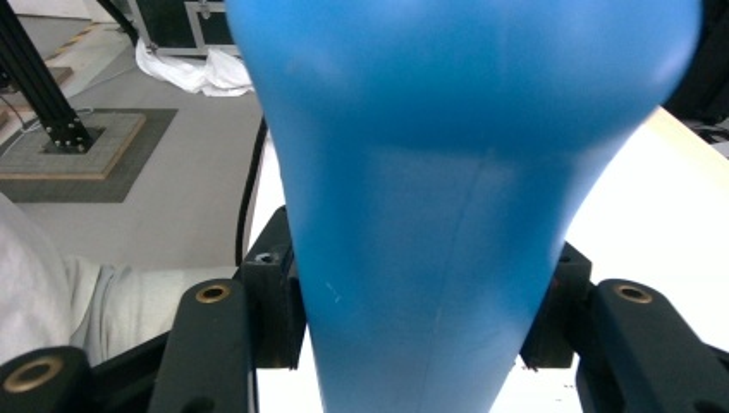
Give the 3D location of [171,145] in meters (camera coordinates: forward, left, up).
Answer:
(1.445, 0.749, 0.235)

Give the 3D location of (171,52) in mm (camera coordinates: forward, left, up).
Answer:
(1702, 884, 704)

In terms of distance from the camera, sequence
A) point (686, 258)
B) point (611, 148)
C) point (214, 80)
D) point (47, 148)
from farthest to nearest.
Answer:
point (214, 80)
point (47, 148)
point (686, 258)
point (611, 148)

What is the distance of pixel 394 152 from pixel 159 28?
6.525ft

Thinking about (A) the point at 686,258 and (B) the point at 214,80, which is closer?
(A) the point at 686,258

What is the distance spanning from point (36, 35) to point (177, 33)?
1.190 metres

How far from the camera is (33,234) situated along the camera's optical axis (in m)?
0.363

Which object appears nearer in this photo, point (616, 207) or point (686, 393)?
point (686, 393)

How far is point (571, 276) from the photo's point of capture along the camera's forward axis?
7.7cm

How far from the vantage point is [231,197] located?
1258mm

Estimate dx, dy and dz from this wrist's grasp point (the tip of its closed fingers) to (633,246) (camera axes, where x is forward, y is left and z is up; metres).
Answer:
(0.238, -0.245, -0.032)

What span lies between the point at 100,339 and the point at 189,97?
155.2 cm

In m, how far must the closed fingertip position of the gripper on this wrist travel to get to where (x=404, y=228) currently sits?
0.063

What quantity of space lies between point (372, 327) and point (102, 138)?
1.688 m

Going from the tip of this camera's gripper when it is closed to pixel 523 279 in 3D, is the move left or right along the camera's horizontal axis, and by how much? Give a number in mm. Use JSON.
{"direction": "right", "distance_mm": 17}

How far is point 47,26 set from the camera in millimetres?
2230

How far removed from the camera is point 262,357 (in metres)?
0.079

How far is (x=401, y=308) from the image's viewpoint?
0.201ft

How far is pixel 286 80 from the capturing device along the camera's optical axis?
41 mm

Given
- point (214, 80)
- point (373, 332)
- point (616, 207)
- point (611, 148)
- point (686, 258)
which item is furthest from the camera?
point (214, 80)

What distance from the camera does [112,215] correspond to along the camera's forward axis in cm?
118.1

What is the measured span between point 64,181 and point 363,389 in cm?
158.5

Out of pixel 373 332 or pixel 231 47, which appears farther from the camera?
pixel 231 47

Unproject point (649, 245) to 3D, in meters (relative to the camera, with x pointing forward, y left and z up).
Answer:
(0.352, -0.270, -0.037)

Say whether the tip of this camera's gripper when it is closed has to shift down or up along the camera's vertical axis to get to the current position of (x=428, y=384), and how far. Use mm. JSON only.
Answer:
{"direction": "down", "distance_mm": 30}

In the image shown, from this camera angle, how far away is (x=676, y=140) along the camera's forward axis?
500mm

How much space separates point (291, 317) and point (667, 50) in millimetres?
71
